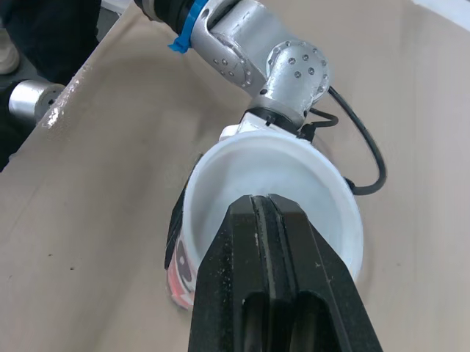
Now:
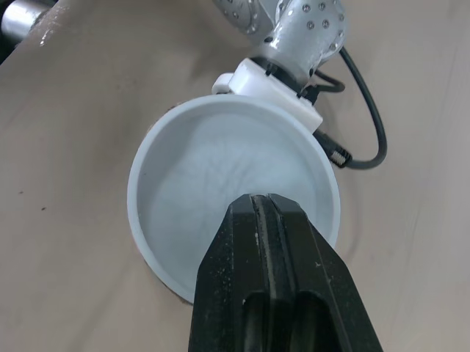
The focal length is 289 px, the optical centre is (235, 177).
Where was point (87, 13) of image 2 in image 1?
[96, 89]
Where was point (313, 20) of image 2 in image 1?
[299, 69]
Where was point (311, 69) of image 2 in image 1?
[305, 111]
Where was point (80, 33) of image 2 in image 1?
[91, 106]
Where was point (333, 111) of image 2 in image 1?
[327, 146]
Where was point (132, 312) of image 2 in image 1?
out of view
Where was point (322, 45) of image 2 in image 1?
[311, 89]
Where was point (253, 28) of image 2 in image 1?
[248, 82]
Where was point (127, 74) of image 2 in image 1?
[136, 137]
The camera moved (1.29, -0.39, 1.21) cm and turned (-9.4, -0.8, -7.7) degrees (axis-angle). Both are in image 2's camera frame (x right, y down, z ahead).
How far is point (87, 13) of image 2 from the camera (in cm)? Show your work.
Match in image 1: (96, 89)
Lens distortion: small
Without the rotation = (96, 89) rotated by (9.4, 0.8, 7.7) degrees = (108, 15)
Parallax in x = 108 - 87 = 21 px
Pixels from centre = 108 - 235 = -127 px
Depth = (focal length * move right - pixels from centre * move ahead) / parallax = (289 * 1.29 - (-127) * 1.21) / 21 = (372.81 - (-153.67)) / 21 = 526.48 / 21 = 25.1 cm
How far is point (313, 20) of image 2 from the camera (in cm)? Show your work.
Match in image 1: (299, 69)
Lens distortion: small
Without the rotation = (299, 69) rotated by (9.4, 0.8, 7.7) degrees = (327, 22)
Parallax in x = 327 - 313 = 14 px
Pixels from centre = 327 - 235 = 92 px
Depth = (focal length * move right - pixels from centre * move ahead) / parallax = (289 * 1.29 - 92 * 1.21) / 14 = (372.81 - 111.32) / 14 = 261.49 / 14 = 18.7 cm
